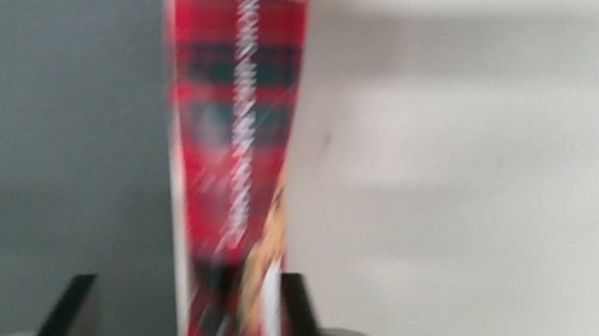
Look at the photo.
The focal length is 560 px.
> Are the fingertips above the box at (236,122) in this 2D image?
No.
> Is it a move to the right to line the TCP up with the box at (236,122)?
Yes.
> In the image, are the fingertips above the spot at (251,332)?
Yes.
